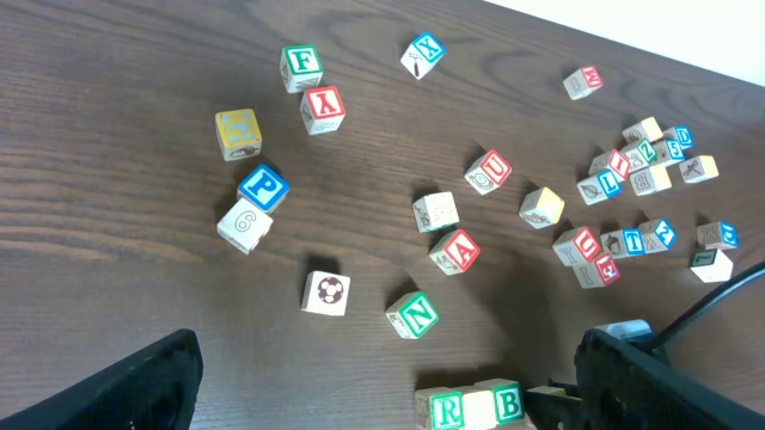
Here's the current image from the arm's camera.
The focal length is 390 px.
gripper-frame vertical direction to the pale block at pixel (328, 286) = Down
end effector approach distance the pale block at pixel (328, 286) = 17.8 centimeters
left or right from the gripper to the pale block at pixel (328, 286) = Left
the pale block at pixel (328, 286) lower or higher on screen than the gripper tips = Higher
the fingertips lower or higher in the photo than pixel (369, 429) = Higher
